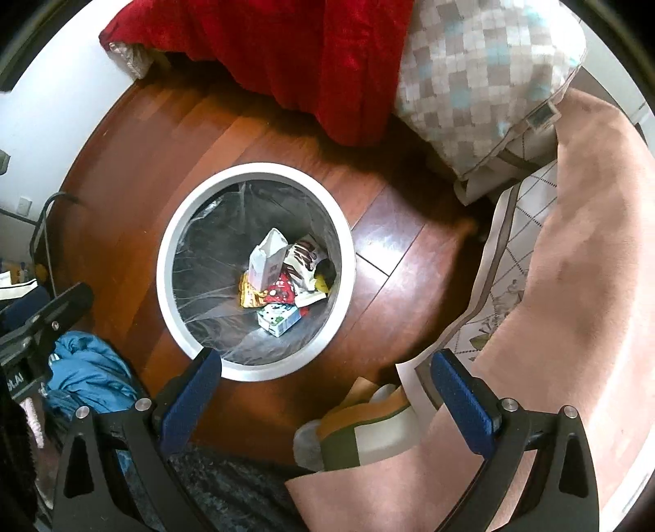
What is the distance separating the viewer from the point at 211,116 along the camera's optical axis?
2.084 ft

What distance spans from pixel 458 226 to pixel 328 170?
1.071 feet

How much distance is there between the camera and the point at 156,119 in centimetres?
68.1

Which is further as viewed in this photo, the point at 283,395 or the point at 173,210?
the point at 173,210

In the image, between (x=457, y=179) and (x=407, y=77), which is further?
(x=457, y=179)

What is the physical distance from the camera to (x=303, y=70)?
0.35 meters

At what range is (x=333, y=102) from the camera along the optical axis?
0.38 meters

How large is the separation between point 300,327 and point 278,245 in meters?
0.14

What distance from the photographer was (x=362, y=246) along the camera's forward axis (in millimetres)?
528

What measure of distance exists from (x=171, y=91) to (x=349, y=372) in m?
1.23

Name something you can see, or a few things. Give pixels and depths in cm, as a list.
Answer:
- bin (254,169): 27.4 cm

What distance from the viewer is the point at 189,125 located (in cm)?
64.4

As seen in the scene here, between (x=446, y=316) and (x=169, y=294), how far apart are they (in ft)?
1.65

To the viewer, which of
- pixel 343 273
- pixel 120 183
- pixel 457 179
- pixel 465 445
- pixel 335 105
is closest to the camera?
pixel 465 445

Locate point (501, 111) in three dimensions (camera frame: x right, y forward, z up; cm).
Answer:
(21.8, 20.4, 20.8)

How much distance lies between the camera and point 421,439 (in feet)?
0.59

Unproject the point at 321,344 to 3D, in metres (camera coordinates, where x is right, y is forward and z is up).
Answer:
(-0.003, 0.242, -0.064)

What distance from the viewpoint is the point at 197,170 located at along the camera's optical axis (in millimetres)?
609
